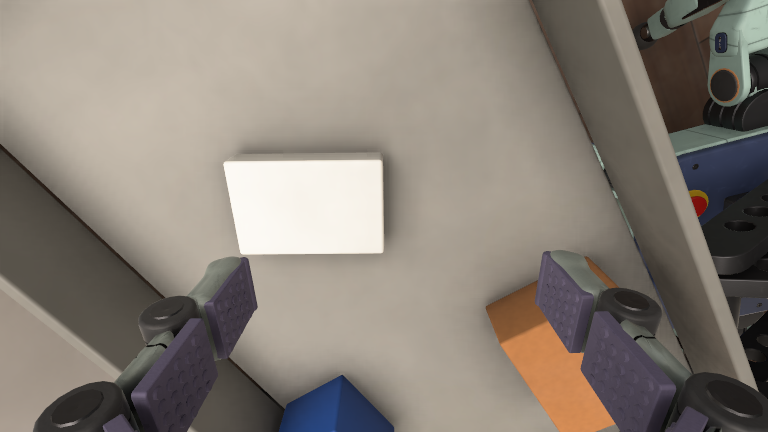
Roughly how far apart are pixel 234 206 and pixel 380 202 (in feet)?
0.282

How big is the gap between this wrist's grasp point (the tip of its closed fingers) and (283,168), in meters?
0.104

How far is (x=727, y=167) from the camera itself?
0.502 meters

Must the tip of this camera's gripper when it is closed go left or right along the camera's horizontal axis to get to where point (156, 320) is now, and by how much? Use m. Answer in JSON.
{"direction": "left", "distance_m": 0.066}

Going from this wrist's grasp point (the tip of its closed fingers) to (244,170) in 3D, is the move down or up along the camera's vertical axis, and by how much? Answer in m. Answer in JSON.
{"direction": "up", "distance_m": 0.049}

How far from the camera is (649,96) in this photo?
0.151 meters

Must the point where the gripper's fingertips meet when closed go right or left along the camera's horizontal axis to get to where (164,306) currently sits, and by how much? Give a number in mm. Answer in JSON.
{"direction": "left", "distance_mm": 67}

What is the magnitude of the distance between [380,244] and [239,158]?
9.7 cm

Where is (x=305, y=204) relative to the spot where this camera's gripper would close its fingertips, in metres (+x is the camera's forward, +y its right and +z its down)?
(0.076, -0.050, -0.030)

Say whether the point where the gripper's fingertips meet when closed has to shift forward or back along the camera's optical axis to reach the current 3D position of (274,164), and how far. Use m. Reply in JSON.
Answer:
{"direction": "forward", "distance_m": 0.067}

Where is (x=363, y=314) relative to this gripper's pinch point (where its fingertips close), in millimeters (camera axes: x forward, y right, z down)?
(132, -19, 49)

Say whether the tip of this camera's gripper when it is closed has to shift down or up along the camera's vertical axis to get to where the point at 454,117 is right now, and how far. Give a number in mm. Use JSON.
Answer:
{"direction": "up", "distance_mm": 81}

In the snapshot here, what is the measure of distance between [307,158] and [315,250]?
57 mm

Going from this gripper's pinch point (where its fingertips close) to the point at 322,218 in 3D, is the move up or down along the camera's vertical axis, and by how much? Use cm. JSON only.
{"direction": "up", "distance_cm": 2.2}

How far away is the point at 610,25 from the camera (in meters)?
0.141

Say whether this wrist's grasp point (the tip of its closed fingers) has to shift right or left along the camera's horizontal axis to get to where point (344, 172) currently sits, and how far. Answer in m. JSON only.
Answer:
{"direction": "left", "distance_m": 0.026}

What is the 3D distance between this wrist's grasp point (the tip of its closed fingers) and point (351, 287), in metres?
0.129

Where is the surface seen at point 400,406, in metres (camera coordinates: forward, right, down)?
(0.307, 0.014, 0.160)

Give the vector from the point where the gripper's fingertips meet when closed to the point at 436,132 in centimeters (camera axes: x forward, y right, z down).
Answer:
(7.9, 2.7, -7.3)

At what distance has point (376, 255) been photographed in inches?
9.85
